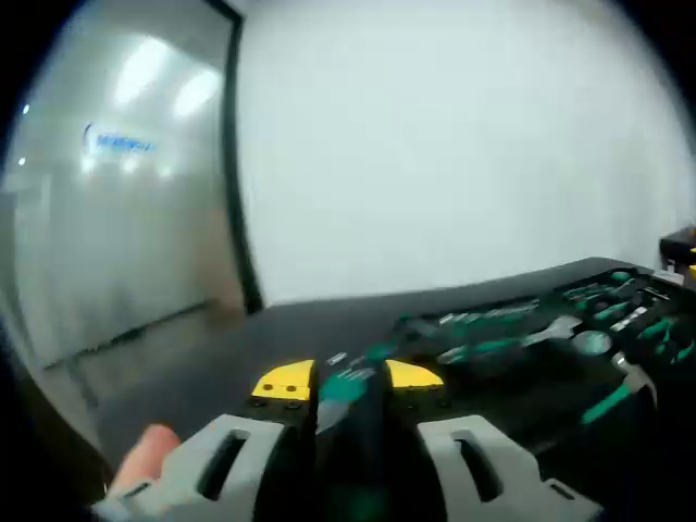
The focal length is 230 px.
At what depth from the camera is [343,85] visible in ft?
1.940

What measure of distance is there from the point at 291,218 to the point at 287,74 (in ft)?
1.875

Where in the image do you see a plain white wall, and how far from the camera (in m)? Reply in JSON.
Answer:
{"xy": [457, 140], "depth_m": 0.539}

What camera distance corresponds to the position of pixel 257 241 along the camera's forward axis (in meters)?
0.788

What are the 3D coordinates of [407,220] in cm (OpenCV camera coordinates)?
(15.3, -11.4, 62.7)

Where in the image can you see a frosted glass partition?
(109, 196)

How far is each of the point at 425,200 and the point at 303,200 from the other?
1.220ft

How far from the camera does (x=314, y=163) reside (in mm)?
671

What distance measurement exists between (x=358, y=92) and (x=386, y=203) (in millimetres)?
377

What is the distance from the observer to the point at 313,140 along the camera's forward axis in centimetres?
65.7

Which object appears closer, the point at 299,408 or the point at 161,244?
the point at 299,408

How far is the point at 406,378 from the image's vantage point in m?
0.090

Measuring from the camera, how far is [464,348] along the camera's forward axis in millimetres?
229

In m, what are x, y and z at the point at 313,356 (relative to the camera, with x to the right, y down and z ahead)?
(-0.055, 0.136, 0.307)

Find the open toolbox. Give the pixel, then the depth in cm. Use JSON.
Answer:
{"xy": [511, 365], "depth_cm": 16.9}

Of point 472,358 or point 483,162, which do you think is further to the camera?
point 483,162

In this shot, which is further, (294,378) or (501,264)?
(501,264)

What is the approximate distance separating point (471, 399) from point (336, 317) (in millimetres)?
367

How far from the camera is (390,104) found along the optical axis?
1.862 ft

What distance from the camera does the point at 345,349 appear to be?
311 mm
